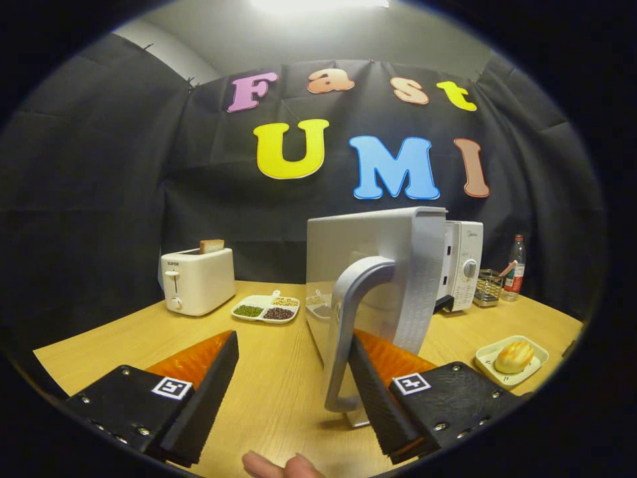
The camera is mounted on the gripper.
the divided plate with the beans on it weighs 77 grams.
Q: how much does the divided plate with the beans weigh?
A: the divided plate with the beans weighs 77 grams.
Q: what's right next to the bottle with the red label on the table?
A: a wire basket
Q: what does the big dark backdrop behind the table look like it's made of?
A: it looks like it's made of black fabric.
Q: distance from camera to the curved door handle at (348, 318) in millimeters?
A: Looks like 121 mm.
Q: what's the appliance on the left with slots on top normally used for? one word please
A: toasting
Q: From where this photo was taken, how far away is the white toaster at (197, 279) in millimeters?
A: The depth is 416 mm.
